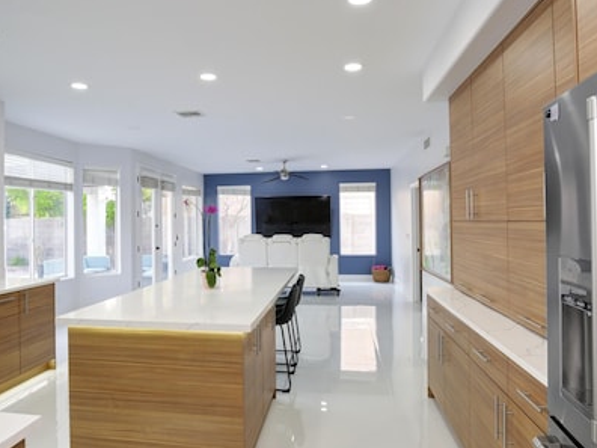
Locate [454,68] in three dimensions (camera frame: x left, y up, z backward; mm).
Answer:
(-987, 997, -2918)

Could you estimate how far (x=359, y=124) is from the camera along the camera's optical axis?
585 cm

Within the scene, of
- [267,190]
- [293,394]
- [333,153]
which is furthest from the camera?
[267,190]

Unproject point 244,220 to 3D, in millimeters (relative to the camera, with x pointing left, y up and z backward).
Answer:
(1424, 86, -11427)

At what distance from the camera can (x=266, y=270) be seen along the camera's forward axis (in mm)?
4537

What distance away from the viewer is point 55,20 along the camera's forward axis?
2549 mm

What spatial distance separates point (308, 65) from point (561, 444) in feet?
9.81

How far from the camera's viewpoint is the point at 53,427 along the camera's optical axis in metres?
2.94

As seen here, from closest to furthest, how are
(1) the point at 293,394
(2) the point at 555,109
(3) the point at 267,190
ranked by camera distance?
(2) the point at 555,109, (1) the point at 293,394, (3) the point at 267,190

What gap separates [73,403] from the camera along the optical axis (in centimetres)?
238

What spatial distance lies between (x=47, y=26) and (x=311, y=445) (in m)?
3.10

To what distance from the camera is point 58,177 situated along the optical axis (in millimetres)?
5968

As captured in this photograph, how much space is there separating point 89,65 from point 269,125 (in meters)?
2.73

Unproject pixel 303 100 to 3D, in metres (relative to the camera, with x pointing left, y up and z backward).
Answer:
(-0.04, 1.28, -4.57)

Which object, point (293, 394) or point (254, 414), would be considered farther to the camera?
point (293, 394)

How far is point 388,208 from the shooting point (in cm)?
1085

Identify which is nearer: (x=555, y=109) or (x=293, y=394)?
(x=555, y=109)

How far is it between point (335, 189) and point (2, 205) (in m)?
7.93

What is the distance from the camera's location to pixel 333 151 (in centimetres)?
810

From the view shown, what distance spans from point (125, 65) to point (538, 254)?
307 centimetres

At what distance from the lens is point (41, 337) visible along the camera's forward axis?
3.83 m

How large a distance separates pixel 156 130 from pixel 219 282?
3021 mm

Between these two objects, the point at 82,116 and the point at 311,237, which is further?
the point at 311,237
